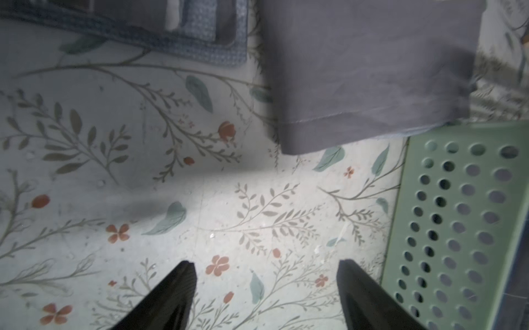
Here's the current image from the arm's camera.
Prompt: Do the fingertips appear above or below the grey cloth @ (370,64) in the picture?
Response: below

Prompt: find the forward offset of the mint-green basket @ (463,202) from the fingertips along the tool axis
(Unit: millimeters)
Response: 56

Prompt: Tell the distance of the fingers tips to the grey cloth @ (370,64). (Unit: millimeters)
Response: 139

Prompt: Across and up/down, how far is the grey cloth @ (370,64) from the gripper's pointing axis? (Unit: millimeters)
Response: right 73 / up 88

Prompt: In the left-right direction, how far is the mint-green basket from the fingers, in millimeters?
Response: right 159

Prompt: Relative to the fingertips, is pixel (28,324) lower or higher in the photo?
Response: lower

